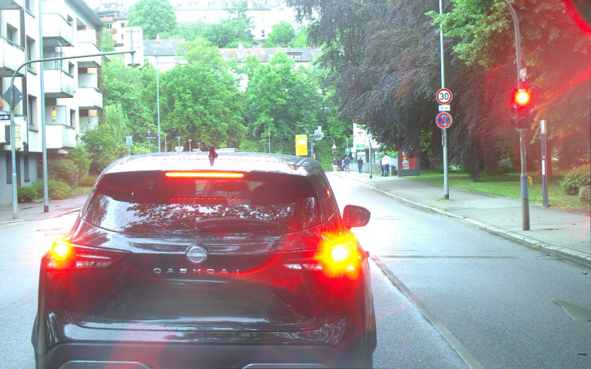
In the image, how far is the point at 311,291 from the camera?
5.20 meters

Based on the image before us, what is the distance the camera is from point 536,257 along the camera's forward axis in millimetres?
18110

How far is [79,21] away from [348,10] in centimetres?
1638

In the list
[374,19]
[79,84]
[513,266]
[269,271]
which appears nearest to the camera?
[269,271]

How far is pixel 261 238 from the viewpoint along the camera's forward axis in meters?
5.15

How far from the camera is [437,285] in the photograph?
13.8m

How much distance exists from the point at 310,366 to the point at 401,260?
1207 cm

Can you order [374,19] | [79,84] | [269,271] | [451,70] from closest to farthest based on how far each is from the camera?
1. [269,271]
2. [451,70]
3. [79,84]
4. [374,19]

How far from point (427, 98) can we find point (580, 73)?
18.9m

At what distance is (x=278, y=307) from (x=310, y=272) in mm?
231

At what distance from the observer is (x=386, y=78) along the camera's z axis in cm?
5830

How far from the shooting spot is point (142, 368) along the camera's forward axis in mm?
5100

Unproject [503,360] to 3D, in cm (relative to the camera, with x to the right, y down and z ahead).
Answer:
(169, 144, 849)

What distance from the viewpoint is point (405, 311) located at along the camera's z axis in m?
11.2

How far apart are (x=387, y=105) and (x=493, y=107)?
5.40m

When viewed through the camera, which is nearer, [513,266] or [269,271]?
[269,271]

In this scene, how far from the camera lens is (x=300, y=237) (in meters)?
5.14

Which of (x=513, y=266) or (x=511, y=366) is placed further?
(x=513, y=266)

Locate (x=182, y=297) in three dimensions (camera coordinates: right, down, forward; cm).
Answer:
(-54, 56, 512)

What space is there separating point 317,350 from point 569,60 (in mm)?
32401

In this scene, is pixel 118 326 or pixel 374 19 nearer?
pixel 118 326

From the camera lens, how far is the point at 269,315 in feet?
16.8

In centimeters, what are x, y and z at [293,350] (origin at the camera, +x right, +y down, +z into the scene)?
(0, 82, 513)
